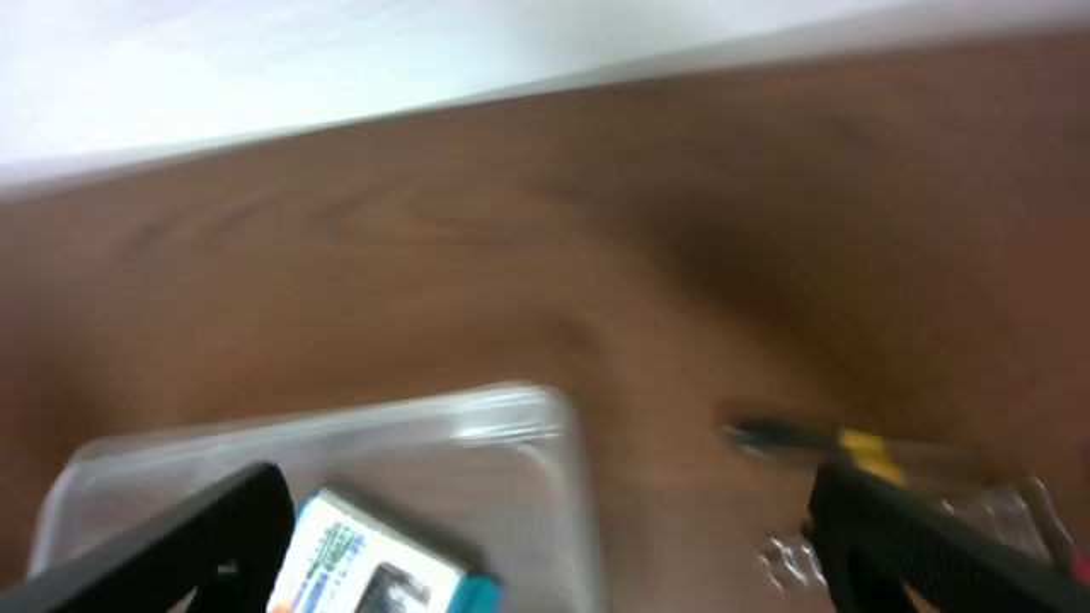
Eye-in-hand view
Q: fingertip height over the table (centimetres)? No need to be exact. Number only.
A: 29
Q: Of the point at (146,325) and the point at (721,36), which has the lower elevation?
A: point at (146,325)
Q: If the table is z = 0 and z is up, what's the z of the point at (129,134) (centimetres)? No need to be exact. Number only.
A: 3
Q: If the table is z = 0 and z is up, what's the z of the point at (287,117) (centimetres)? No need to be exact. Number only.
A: 2
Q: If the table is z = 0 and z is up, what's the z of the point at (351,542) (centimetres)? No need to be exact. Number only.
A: 4
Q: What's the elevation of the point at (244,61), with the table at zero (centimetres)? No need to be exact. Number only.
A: 9
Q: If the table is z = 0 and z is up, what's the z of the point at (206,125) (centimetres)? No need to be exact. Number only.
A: 3
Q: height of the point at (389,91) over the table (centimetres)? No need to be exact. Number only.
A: 3
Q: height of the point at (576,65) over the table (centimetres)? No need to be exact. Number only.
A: 2
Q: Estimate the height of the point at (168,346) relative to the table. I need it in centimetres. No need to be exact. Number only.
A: 0
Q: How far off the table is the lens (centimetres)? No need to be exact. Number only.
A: 39
